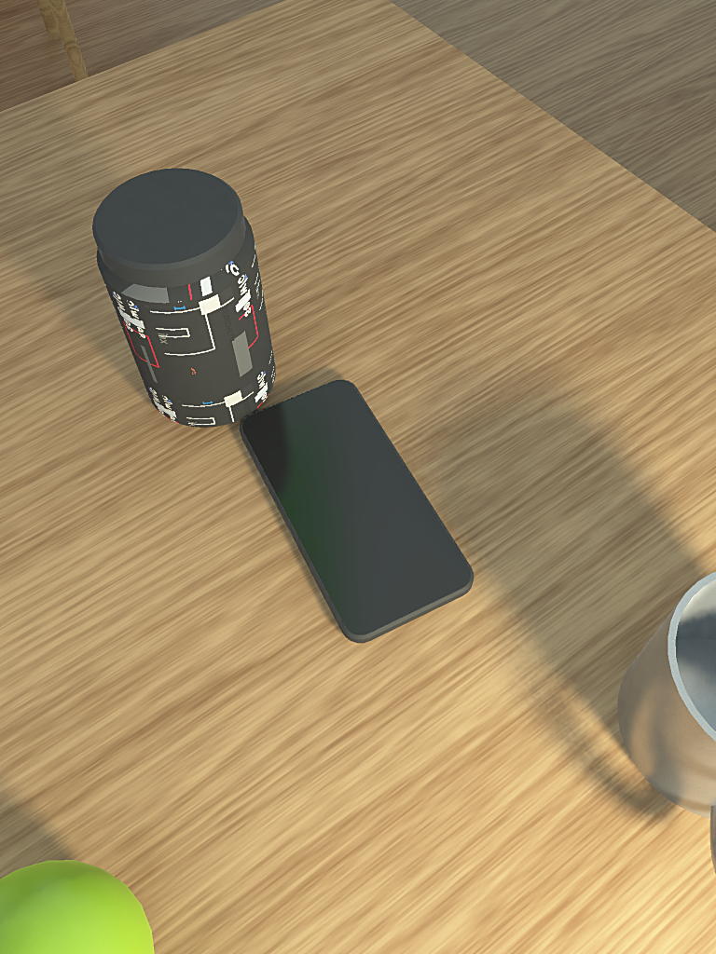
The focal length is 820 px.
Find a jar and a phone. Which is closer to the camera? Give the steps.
Jar: pixel (187, 293), depth ≈ 39.4 cm
Phone: pixel (355, 511), depth ≈ 44.7 cm
Comparison: 39.4 < 44.7
Closer: jar
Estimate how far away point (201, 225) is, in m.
0.39
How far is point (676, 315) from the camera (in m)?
0.53
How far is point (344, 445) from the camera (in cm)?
47.0
